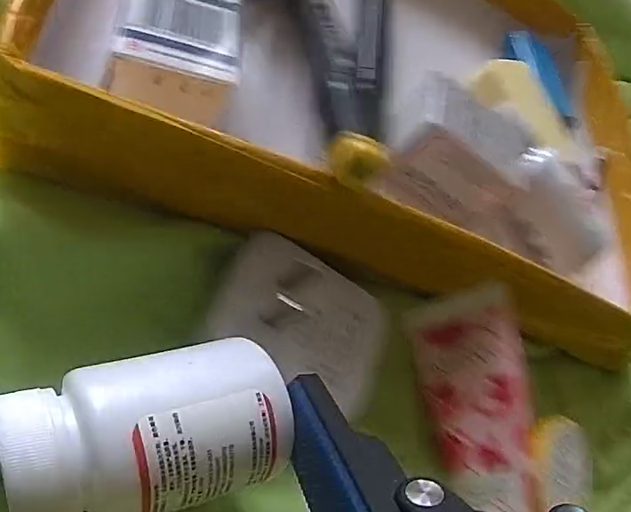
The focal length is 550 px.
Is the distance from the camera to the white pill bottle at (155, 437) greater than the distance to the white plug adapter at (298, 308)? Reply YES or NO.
NO
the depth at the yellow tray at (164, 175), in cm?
I'd estimate 13.3 centimeters.
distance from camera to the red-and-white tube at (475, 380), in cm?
Maybe 16.8 centimeters.
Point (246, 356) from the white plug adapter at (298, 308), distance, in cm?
4.0 centimeters
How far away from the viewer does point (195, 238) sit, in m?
0.149 meters.
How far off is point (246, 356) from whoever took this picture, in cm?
11.3 centimeters or so.
